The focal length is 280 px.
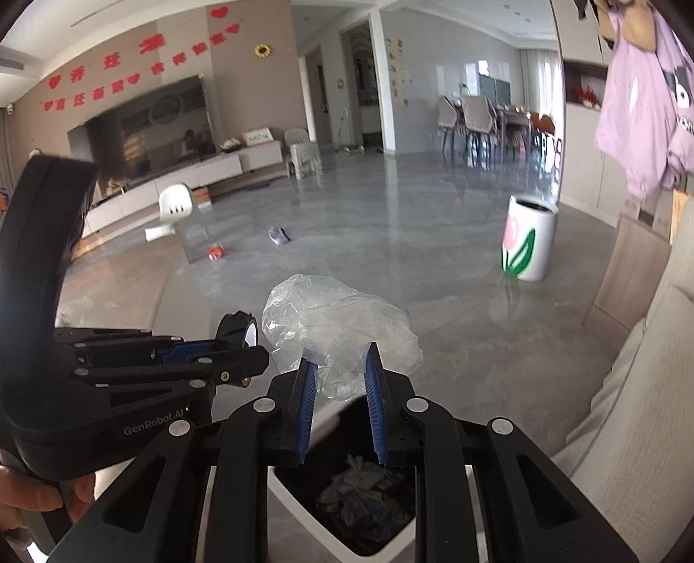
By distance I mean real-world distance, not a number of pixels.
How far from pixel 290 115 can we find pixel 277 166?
2.101 ft

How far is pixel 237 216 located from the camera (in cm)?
201.0

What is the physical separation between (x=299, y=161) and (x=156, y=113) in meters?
1.674

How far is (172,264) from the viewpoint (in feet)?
1.616

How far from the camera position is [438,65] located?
3.027m

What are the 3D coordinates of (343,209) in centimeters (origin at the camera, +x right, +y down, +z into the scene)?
(-2.0, -47.7, 181.3)

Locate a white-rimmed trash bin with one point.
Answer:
(306, 508)

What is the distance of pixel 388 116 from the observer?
328.2cm

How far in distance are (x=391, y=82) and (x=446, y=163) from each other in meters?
1.360

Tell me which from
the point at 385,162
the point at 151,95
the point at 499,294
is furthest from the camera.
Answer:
the point at 385,162

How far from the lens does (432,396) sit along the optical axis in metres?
0.631

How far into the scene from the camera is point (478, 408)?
57.5 cm

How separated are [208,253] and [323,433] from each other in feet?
4.730

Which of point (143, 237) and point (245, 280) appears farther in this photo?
point (143, 237)

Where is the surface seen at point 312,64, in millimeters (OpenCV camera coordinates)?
(-563, -3752, 3727)

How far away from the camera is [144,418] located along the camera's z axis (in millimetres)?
66

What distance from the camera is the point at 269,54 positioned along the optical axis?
2.238 m

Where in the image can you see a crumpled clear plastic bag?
(337,325)

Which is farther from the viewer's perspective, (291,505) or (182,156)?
(182,156)
